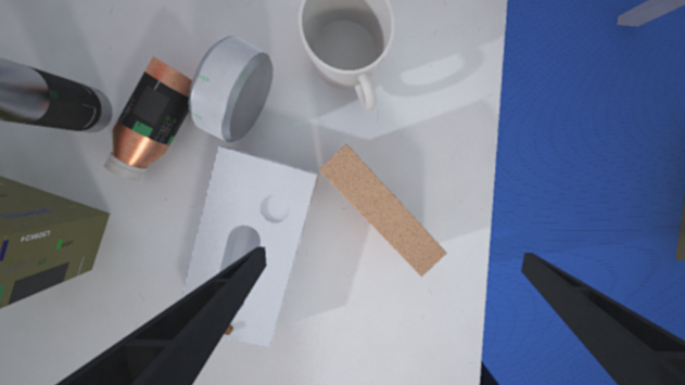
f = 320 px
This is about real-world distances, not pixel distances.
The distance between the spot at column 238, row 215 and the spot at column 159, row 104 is 11.7 centimetres.
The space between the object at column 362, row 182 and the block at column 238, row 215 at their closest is 0.6 centimetres.
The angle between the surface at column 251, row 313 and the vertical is 90°.
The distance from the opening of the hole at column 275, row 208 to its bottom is 0.3 centimetres.
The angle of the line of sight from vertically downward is 5°.
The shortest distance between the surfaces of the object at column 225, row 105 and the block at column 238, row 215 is 0.6 centimetres.
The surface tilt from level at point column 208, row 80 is 5°.
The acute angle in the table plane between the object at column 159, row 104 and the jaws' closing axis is 59°.
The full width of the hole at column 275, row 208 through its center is 2.7 centimetres.
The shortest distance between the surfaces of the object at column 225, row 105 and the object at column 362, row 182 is 8.0 centimetres.
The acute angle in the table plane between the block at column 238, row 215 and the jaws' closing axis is 75°.
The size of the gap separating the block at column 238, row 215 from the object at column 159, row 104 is 4.6 centimetres.
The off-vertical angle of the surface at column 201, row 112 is 48°.
